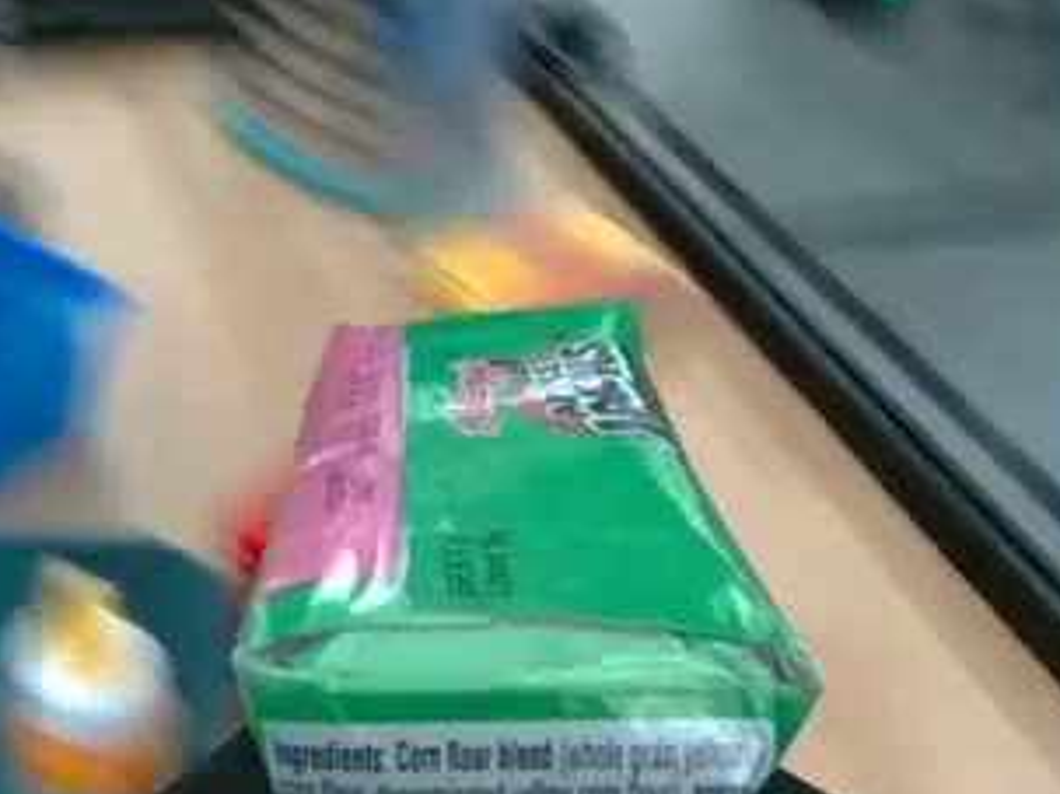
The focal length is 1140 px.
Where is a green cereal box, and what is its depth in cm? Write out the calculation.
Location: (530, 680)
Endpoints: (264, 750), (782, 745)
Span in pixels = √((782 − 264)² + (750 − 745)²) = 518 px
True span ≈ 3.7 cm
Distance = focal length × true span / span in pixels = 1140 × 3.7 / 518 = 8.1 cm
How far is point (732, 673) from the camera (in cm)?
7.9
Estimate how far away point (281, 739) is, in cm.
8.4
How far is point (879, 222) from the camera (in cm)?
243.2
